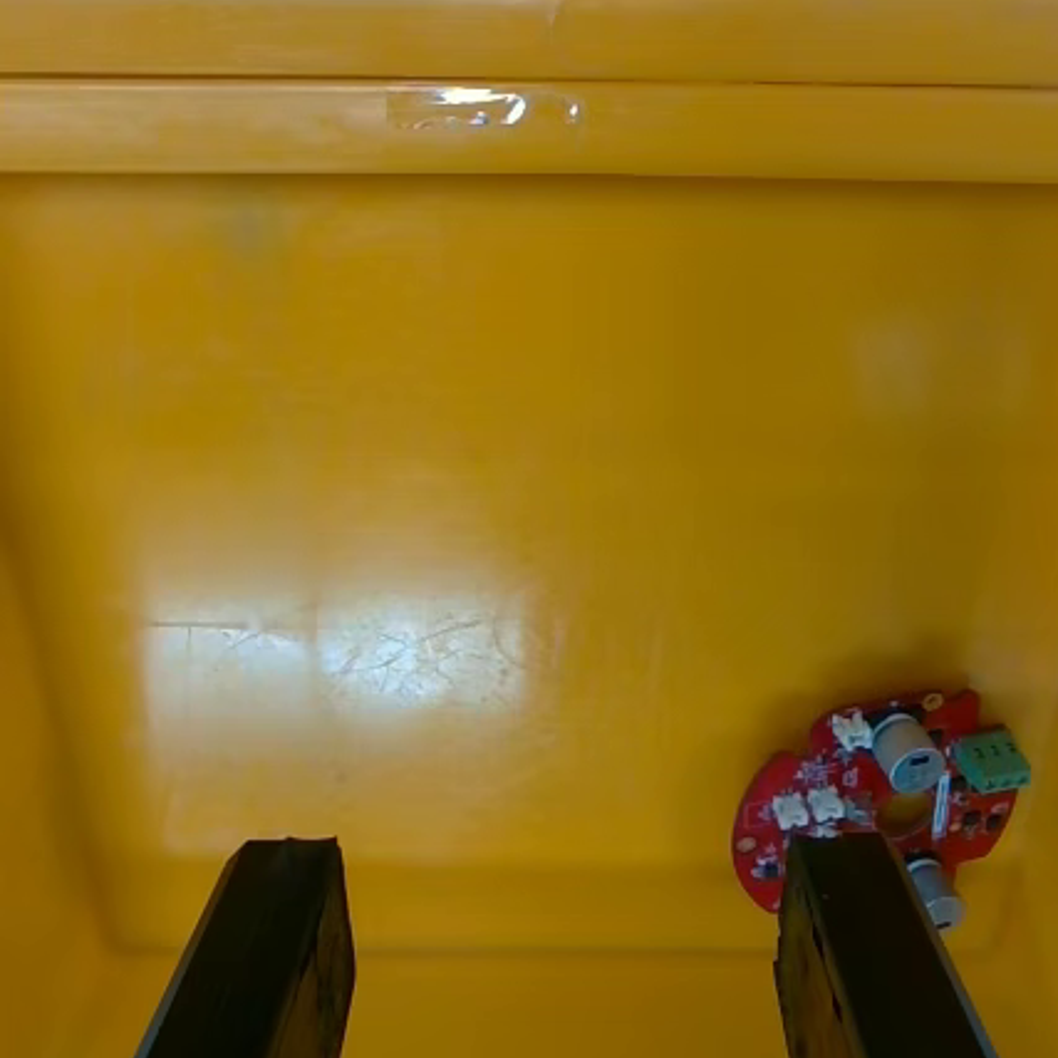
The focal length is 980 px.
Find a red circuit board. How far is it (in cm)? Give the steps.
Location: (952, 818)
Edges: (735, 825), (960, 775)
Span in pixels = sqrt((960 - 735)^2 + (825 - 775)^2) = 230 px
Physical span ≈ 7.0 cm
Depth = focal length * physical span / span in pixels = 980 * 7.0 / 230 = 29.8 cm
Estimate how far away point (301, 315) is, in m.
0.24
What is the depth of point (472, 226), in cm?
22.9
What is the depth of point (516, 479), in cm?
25.6
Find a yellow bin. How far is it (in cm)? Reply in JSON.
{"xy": [390, 358], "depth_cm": 24.2}
